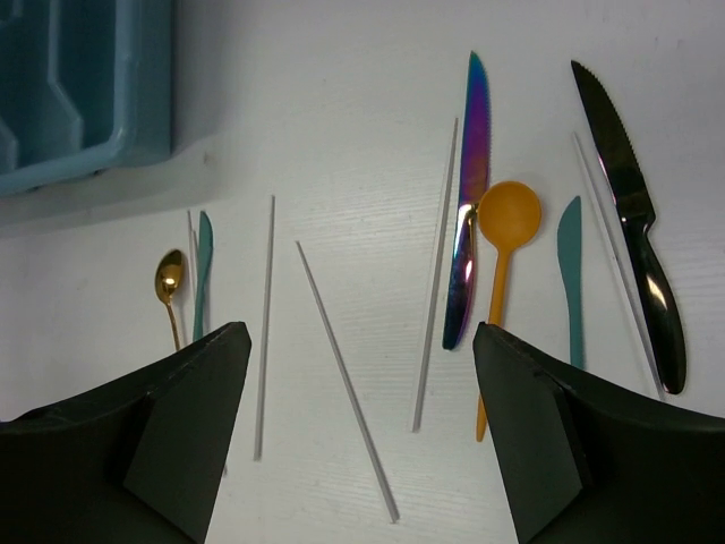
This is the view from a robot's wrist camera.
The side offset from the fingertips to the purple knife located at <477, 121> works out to 8.3 cm to the right.
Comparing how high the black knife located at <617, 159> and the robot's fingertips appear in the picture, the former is higher.
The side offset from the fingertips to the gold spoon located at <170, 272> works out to 18.7 cm to the left.
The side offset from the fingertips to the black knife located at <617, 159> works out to 16.0 cm to the right.
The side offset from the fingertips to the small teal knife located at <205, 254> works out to 14.8 cm to the left.
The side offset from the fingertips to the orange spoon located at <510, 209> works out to 9.9 cm to the right.
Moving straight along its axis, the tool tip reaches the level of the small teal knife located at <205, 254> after 20.8 cm.
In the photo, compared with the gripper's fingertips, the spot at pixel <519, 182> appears higher.
